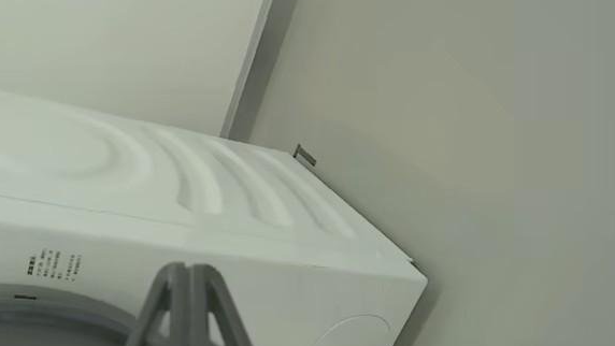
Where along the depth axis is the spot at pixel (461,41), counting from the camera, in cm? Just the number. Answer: 72.9
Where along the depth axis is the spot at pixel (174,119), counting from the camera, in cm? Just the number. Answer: 101.7
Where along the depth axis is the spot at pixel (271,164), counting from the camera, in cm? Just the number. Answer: 86.8
